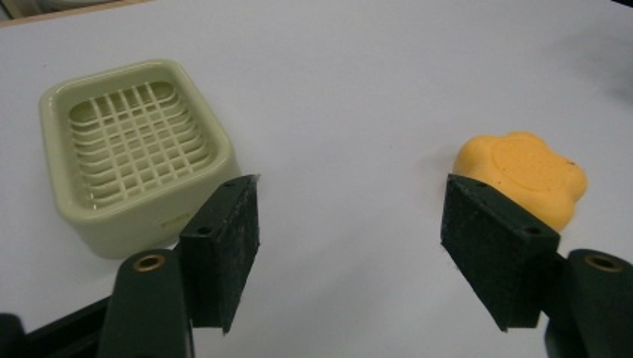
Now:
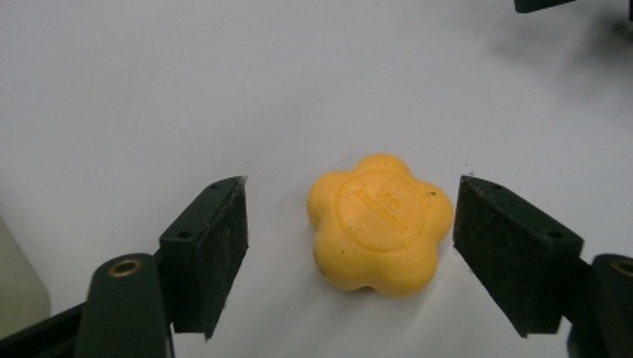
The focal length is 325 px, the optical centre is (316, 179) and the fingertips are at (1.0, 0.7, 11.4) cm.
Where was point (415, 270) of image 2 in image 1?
[558, 209]
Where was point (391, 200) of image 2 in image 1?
[537, 160]
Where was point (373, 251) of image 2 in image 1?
[525, 188]
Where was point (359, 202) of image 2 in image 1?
[511, 157]
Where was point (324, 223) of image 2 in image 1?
[481, 164]
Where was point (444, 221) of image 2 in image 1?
[581, 184]
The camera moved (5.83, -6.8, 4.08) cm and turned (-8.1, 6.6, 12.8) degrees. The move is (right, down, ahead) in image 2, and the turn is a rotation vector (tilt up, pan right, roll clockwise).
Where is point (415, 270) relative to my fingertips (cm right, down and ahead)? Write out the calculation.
Match in image 1: (558, 209)
Lens distortion: small
Corrected for the turn = (558, 209) rotated by (8.1, -6.6, -12.8) degrees = (502, 116)
Parallax in y = 116 - 270 = -154 px
Pixels from centre = 116 - 179 = -63 px
Depth = (focal length × move down - pixels from centre × move ahead) / parallax = (325 × (-6.8) - (-63) × 4.08) / (-154) = (-2210 - (-257.04)) / (-154) = -1952.96 / (-154) = 12.7 cm
Right of the camera = (x - centre x) × depth / focal length = (415 - 316) × 12.7 / 325 = 3.9 cm
Down from the camera = (y - centre y) × depth / focal length = (270 - 179) × 12.7 / 325 = 3.6 cm
From the fingertips = (right, down, depth) - fingertips = (3.9, 3.6, 12.7) - (1.0, 0.7, 11.4) = (2.9, 2.9, 1.3) cm
Between the fingers? no
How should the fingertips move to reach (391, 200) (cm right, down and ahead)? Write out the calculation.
Match in image 1: (537, 160)
Lens distortion: small
Corrected for the turn = (537, 160) rotated by (8.1, -6.6, -12.8) degrees = (477, 73)
Parallax in y = 73 - 200 = -127 px
Pixels from centre = 73 - 179 = -106 px
Depth = (focal length × move down - pixels from centre × move ahead) / parallax = (325 × (-6.8) - (-106) × 4.08) / (-127) = (-2210 - (-432.48)) / (-127) = -1777.52 / (-127) = 14.0 cm
Right of the camera = (x - centre x) × depth / focal length = (391 - 316) × 14.0 / 325 = 3.2 cm
Down from the camera = (y - centre y) × depth / focal length = (200 - 179) × 14.0 / 325 = 0.9 cm
From the fingertips = (right, down, depth) - fingertips = (3.2, 0.9, 14.0) - (1.0, 0.7, 11.4) = (2.2, 0.2, 2.6) cm
Between the fingers? no
